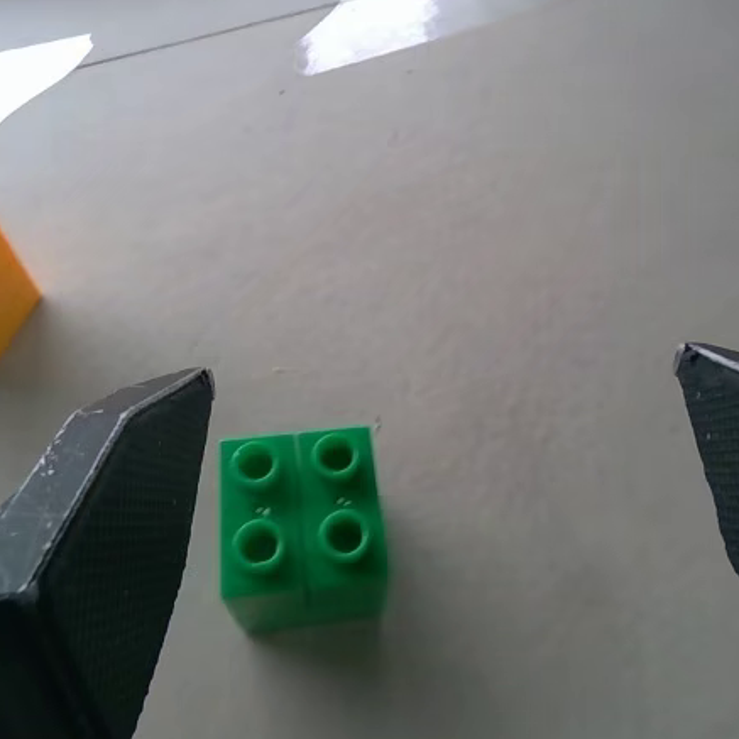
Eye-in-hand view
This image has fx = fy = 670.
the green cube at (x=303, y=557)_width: 3 centimetres
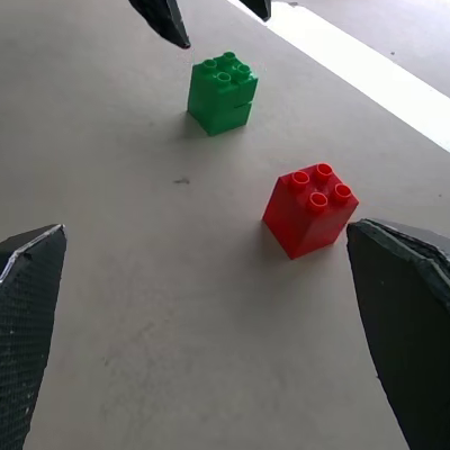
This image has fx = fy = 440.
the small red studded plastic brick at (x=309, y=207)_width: 5 centimetres
